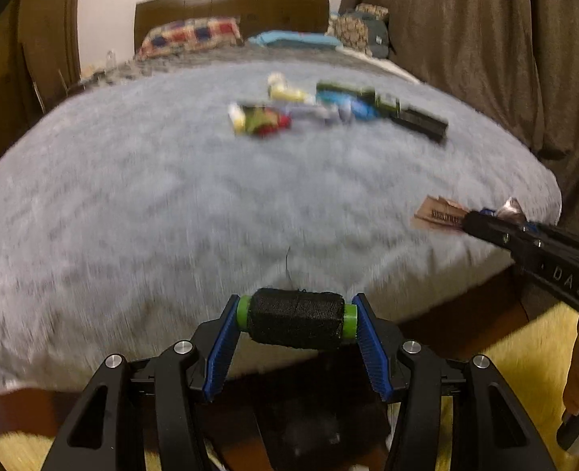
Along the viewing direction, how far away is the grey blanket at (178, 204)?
~6.9 inches
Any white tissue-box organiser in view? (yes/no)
No
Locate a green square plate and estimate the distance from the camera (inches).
Can't see any green square plate
